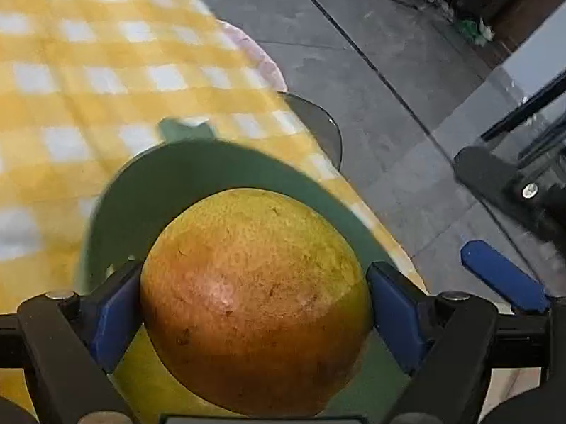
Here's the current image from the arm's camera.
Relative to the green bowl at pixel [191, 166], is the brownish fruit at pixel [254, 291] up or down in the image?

Down

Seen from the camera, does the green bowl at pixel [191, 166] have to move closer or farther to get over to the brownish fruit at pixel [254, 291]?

Closer

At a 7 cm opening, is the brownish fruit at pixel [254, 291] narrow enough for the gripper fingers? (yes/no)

Yes

